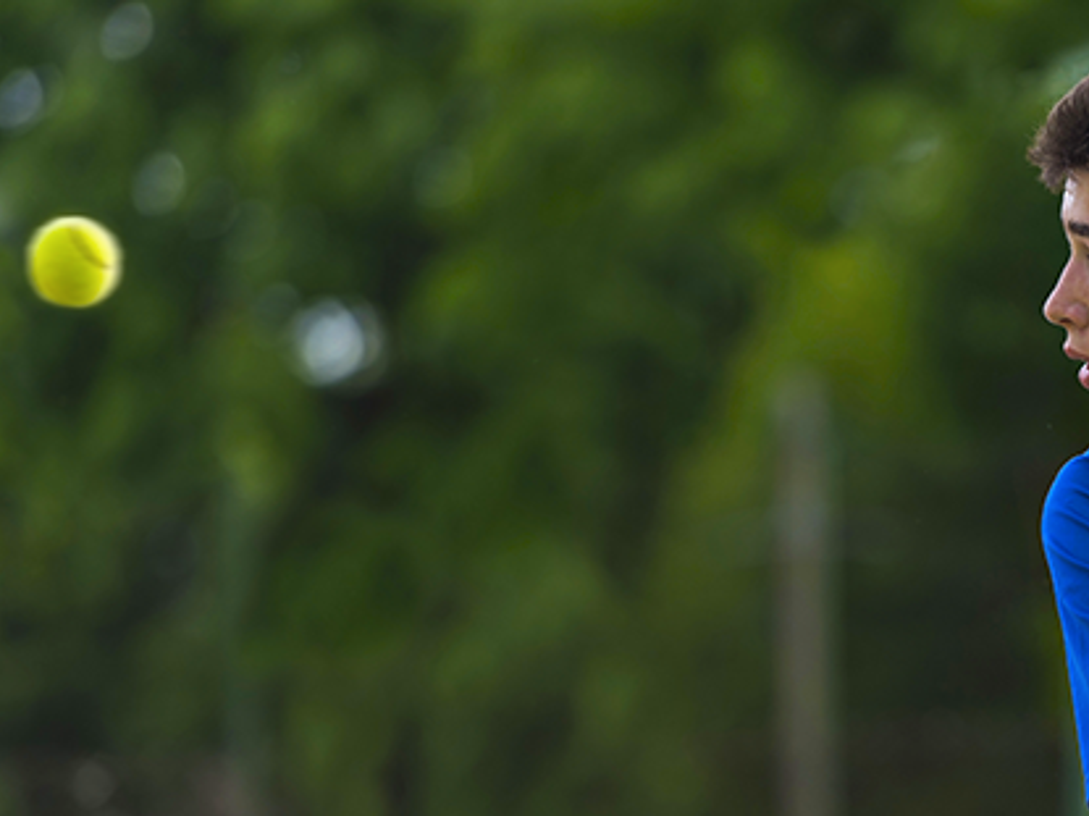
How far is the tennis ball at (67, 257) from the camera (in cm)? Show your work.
Edges: (24, 262), (123, 262)
Physical size ≈ 25.6 cm
Apparent size = 123 - 24 = 99 px
Focal length ≈ 4970 px
Distance = focal length · physical size / apparent size = 4970 · 25.6 / 99 = 1285.2 cm
